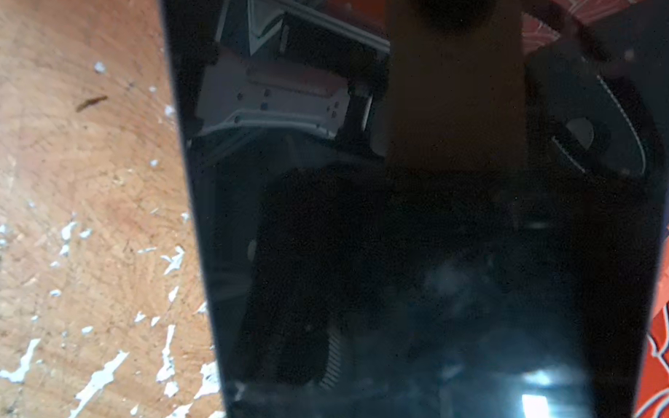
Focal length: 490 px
I need the actual distance from the point at 132,324 to the point at 79,1, not the on-screen one.

It comes to 4 inches.

Next: the point at 132,324 or the point at 64,178, which is closer to the camera?

The point at 64,178 is nearer the lens.

The point at 17,333 — depth?

About 6 inches from the camera.

Relative to the camera, is the point at 111,263 nearer than the point at 154,102?

no

If I'm looking through this camera, how far away is the point at 25,327?

It's 6 inches away.

So how far away from us is the point at 79,1 in this picture?

The depth is 5 inches.

